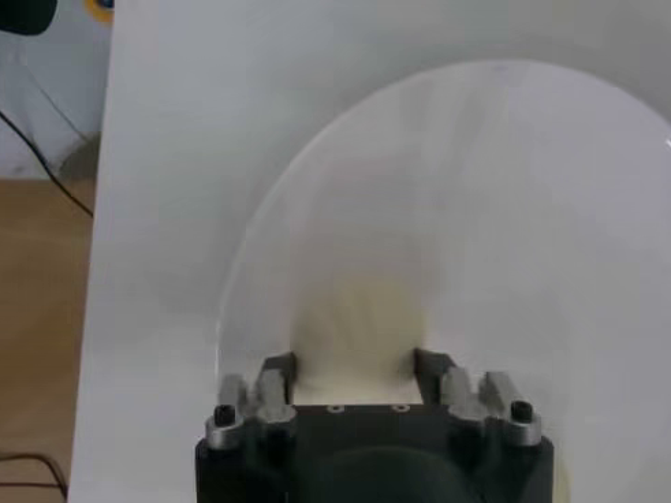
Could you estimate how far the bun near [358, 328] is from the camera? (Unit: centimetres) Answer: 26.0
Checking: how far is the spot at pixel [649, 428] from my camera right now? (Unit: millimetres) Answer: 275
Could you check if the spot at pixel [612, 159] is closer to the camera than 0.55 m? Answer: Yep
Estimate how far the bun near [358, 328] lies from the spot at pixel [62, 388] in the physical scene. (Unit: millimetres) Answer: 972
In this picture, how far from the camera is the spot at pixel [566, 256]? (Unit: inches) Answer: 10.3
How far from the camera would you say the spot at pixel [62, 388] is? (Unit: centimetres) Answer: 97.1
